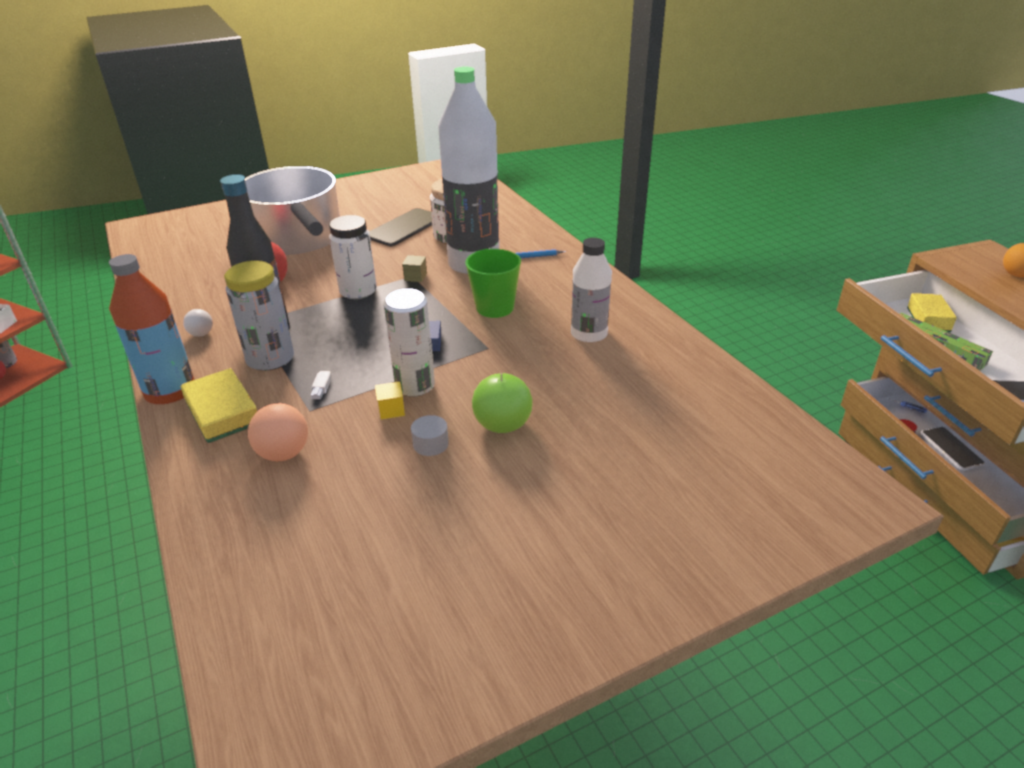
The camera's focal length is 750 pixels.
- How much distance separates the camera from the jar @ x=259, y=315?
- 97.1 cm
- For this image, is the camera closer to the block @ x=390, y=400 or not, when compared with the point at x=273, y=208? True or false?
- True
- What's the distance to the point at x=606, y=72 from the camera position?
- 381.5 cm
